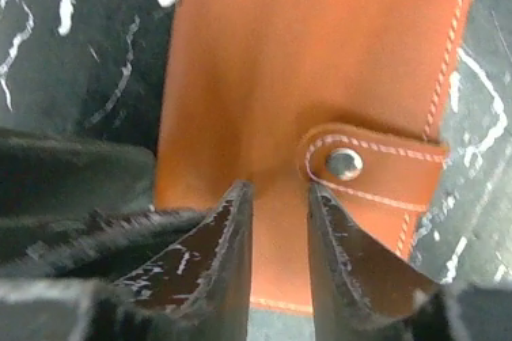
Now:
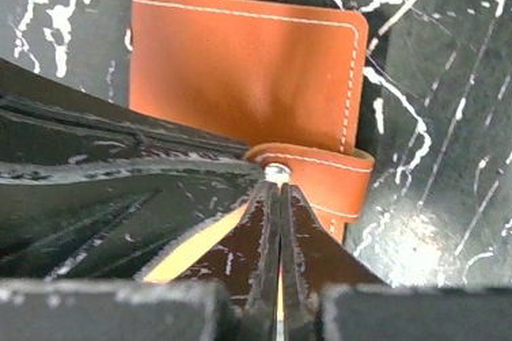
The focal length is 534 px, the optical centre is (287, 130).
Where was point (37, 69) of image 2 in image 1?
[30, 23]
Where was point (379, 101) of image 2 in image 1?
[456, 76]
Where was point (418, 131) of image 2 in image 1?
[494, 109]
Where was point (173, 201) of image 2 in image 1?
moved
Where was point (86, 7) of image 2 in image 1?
out of view
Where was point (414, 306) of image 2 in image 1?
on the gripper
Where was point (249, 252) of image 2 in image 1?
on the gripper
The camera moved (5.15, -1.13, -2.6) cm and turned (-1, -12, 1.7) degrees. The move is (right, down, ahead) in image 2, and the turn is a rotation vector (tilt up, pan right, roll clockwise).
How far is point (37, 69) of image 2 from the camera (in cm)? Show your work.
Same point in image 1: (30, 23)
Lens distortion: small
Without the rotation = (30, 23) rotated by (1, 12, -1.7) degrees = (153, 27)
Shift in x = 153 - 37 = 116 px
Pixels from centre = 153 - 287 = -134 px
Depth = (focal length × move right - pixels from centre × move ahead) / shift = (534 × 5.15 - (-134) × (-2.6)) / 116 = (2750.1 - 348.4) / 116 = 2401.7 / 116 = 20.7 cm
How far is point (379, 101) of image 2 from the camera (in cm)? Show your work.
Same point in image 1: (456, 76)
Lens distortion: small
Without the rotation = (456, 76) rotated by (1, 12, -1.7) degrees = (588, 54)
Shift in x = 588 - 379 = 209 px
Pixels from centre = 588 - 287 = 301 px
Depth = (focal length × move right - pixels from centre × move ahead) / shift = (534 × 5.15 - 301 × (-2.6)) / 209 = (2750.1 - (-782.6)) / 209 = 3532.7 / 209 = 16.9 cm
